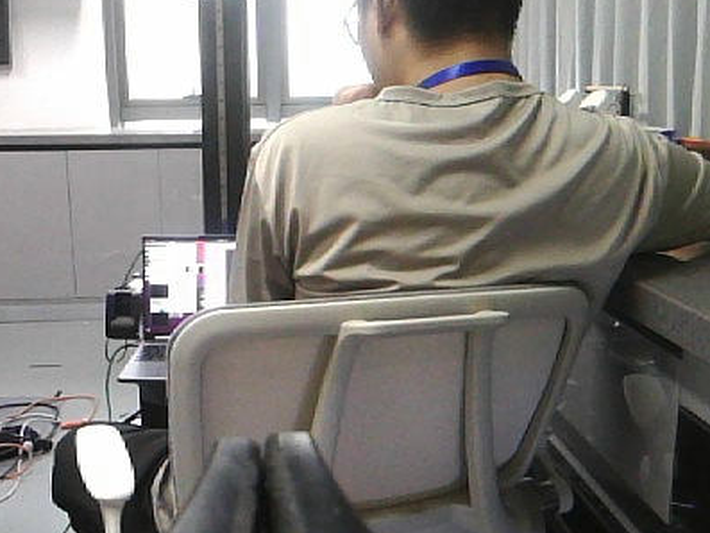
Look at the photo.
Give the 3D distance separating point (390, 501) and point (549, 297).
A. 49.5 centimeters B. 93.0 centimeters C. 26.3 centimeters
C.
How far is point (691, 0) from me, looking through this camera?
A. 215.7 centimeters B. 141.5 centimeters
A.
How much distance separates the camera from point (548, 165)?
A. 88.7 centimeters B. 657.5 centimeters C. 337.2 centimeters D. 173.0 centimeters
A.
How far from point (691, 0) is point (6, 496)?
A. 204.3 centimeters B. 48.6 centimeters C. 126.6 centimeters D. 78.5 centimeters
A.
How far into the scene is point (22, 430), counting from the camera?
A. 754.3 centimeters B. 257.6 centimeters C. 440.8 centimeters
B.
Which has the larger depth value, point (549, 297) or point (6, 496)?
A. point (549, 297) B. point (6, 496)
B.
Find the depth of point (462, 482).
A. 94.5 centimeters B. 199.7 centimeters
A.
